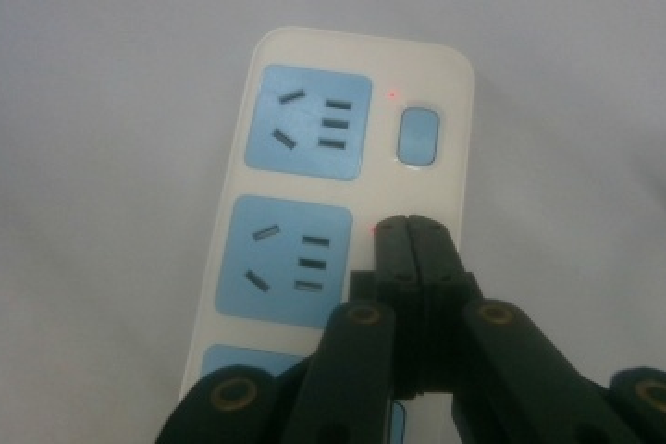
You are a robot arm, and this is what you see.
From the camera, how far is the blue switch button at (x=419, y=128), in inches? 5
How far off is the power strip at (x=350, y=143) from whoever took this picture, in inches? 5
